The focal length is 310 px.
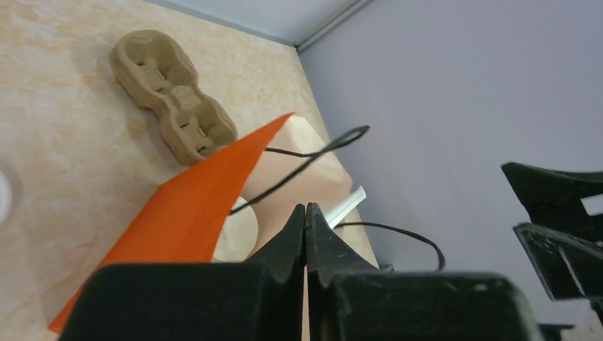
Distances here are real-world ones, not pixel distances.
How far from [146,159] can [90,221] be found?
11.7 centimetres

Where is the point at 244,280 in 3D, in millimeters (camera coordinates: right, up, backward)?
(-7, -12, -33)

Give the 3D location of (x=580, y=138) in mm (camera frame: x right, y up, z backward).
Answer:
(568, 66, -629)

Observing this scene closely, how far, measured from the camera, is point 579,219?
315 millimetres

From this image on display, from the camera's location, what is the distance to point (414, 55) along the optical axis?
0.796m

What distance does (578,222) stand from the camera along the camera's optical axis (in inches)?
12.37

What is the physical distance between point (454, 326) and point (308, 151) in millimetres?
317

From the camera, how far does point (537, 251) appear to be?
0.270m

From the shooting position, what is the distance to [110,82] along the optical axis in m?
0.453

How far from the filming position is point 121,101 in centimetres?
45.6

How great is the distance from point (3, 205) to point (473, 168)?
2.773 feet

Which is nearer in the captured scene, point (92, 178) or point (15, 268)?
point (15, 268)

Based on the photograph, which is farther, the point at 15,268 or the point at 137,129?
the point at 137,129

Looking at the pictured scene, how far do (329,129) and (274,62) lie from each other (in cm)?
26.9

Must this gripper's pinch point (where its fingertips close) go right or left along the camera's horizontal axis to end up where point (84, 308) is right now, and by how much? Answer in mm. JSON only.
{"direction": "left", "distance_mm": 23}

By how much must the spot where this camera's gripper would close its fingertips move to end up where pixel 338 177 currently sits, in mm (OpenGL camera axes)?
(36, 12, -207)

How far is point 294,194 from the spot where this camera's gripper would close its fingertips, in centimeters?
23.2

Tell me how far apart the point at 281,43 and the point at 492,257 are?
807 millimetres

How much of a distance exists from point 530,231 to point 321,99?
773 mm

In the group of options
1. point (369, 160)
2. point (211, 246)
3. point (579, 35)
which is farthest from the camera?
point (369, 160)

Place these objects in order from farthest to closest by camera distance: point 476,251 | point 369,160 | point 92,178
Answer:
point 369,160 → point 476,251 → point 92,178

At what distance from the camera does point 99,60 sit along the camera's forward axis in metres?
0.453

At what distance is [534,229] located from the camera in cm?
26.1

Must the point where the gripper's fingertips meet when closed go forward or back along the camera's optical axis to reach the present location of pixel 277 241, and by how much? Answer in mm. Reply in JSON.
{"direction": "back", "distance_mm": 51}

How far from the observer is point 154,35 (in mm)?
450

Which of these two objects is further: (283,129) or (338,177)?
(338,177)

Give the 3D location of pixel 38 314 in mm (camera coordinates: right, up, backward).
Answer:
(-276, -148, -313)
